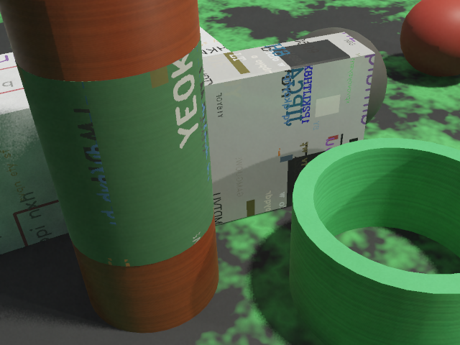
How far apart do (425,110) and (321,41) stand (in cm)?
13.8

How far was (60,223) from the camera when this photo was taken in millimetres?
257

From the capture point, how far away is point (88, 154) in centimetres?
15.9

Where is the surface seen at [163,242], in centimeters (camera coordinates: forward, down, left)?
(18.4, 2.5, 2.4)

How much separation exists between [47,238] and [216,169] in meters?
0.095

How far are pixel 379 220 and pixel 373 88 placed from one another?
79 millimetres

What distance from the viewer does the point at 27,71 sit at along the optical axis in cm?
15.0

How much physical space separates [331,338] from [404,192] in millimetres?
83

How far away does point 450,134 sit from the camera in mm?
324

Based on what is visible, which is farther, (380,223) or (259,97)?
(380,223)

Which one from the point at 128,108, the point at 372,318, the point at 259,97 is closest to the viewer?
the point at 128,108

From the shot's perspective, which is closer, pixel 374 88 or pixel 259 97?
pixel 259 97

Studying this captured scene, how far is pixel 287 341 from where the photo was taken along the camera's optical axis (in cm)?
20.5

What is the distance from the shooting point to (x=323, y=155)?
226 millimetres

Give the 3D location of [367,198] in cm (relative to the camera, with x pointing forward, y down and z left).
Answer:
(24.6, 1.3, -6.7)

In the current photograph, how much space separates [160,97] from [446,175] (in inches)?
5.53

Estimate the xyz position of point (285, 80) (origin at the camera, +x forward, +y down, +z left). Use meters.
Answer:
(0.227, -0.041, -0.025)

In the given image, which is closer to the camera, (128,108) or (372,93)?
(128,108)

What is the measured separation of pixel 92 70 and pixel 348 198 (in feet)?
0.474

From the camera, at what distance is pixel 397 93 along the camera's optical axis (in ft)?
1.216

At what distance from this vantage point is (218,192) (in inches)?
9.87

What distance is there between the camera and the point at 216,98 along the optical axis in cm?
22.0

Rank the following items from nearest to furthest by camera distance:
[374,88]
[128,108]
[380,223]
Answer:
[128,108], [380,223], [374,88]
